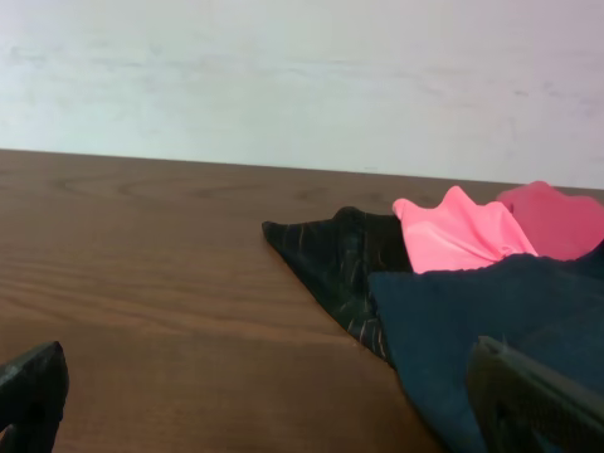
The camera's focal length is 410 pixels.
camera to point (96, 225) distance pls
[1] 17in [2] 10in
=> 1
Checking: how far is point (22, 58) from my camera right now?
[1] 21in [2] 14in [3] 30in [4] 10in
=> 1
What distance separates point (321, 315) from the camera?
[1] 39in [2] 66in [3] 14in [4] 23in
=> 3
What is the distance between the camera and point (388, 76)?
[1] 46in [2] 21in
=> 2
Range to point (506, 87)?
[1] 36in [2] 21in
=> 2
Please report the distance between the lens and point (530, 404).
[1] 2in [2] 3in [3] 1in
=> 2
